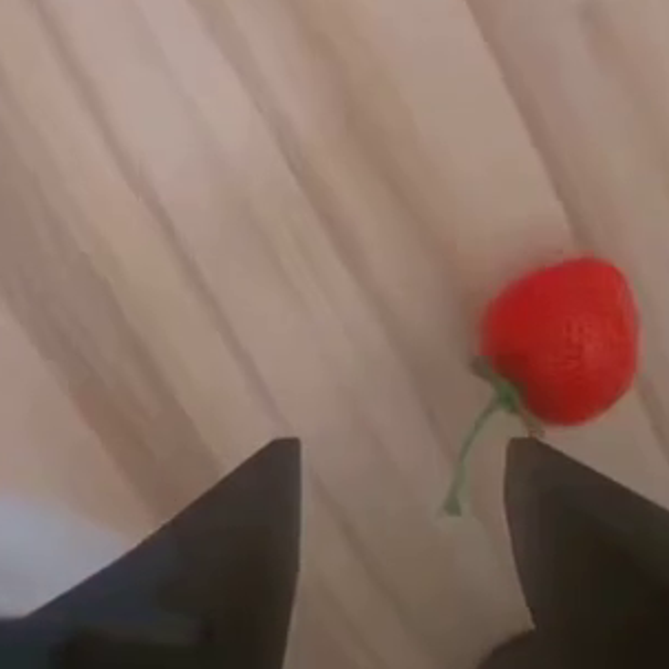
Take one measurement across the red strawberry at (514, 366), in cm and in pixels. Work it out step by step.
Actual size ≈ 3.3 cm
Edges: (481, 319), (556, 425)
Apparent size = √((556 - 481)² + (425 - 319)²) = 130 px
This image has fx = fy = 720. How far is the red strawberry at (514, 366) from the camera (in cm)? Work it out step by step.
Distance = focal length × actual size / apparent size = 720 × 3.3 / 130 = 18.3 cm
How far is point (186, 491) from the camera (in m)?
0.213
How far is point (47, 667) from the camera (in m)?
0.035
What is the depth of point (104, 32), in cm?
17.2
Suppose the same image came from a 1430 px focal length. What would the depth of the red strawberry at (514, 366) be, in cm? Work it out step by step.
Distance = focal length × actual size / apparent size = 1430 × 3.3 / 130 = 36.3 cm
